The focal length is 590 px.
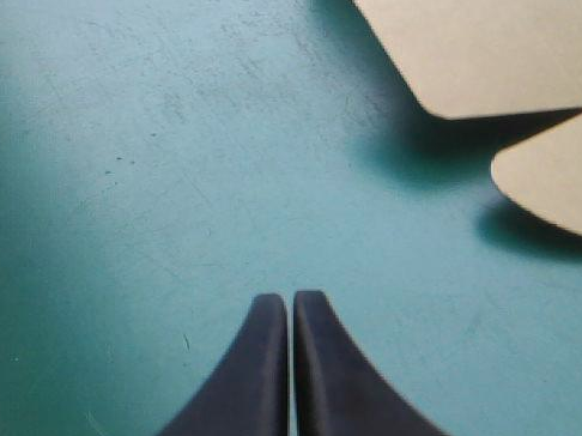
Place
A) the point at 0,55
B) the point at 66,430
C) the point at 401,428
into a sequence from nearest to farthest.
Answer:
the point at 401,428
the point at 66,430
the point at 0,55

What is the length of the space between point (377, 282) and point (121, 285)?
0.458ft

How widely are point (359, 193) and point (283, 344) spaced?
271 millimetres

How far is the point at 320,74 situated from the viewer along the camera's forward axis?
44.4 cm

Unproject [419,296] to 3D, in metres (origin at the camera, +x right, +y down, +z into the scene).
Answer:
(0.067, 0.041, 0.313)

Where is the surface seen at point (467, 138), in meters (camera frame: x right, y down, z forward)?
(0.116, -0.053, 0.389)

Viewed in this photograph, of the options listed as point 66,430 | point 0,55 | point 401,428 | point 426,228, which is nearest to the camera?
point 401,428

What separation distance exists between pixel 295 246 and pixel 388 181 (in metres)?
0.07

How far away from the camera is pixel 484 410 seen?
27.4 centimetres

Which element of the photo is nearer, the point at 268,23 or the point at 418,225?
the point at 418,225

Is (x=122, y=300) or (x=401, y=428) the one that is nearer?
(x=401, y=428)

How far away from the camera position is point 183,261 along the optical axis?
1.103 feet

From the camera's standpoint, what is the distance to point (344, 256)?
0.33 m

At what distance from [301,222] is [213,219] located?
0.172 ft

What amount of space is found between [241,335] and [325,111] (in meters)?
0.33

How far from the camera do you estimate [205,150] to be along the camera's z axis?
39.5 centimetres

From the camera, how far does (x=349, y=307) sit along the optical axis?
1.021 ft

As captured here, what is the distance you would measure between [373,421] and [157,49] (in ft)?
1.48

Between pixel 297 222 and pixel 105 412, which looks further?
pixel 297 222

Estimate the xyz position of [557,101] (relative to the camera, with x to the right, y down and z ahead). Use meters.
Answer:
(0.155, -0.068, 0.346)

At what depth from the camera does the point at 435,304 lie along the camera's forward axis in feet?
1.02

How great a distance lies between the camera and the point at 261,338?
97 mm

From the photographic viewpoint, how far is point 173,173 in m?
0.38
